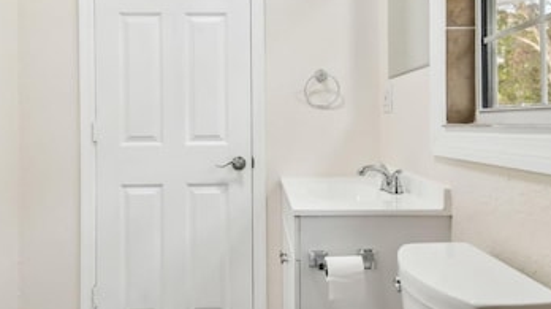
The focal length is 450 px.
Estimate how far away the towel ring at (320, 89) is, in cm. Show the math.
Opposite edges: (323, 68), (323, 110)
Actual span ~ 19.3 cm
Apparent span = 110 - 68 = 42 px
Distance = focal length * actual span / apparent span = 450 * 19.3 / 42 = 206.8 cm
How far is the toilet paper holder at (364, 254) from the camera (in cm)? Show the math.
Opposite edges: (308, 260), (375, 259)
Actual span ~ 20.5 cm
Apparent span = sqrt((375 - 308)**2 + (260 - 259)**2) = 67 px
Distance = focal length * actual span / apparent span = 450 * 20.5 / 67 = 137.7 cm
